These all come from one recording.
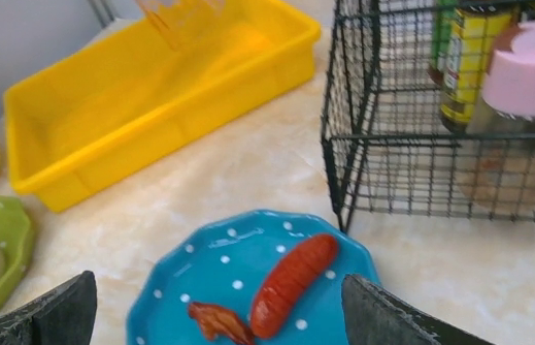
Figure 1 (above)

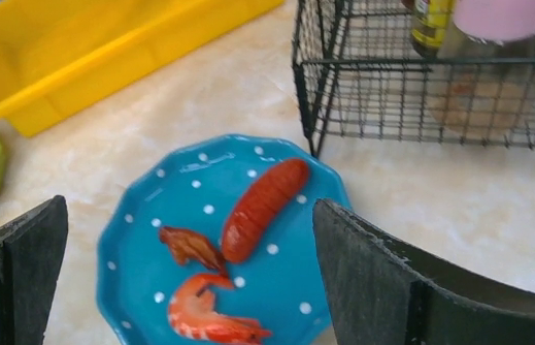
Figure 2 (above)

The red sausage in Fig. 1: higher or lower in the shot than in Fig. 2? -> Lower.
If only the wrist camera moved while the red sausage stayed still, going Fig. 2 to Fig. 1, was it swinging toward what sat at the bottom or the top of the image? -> The top.
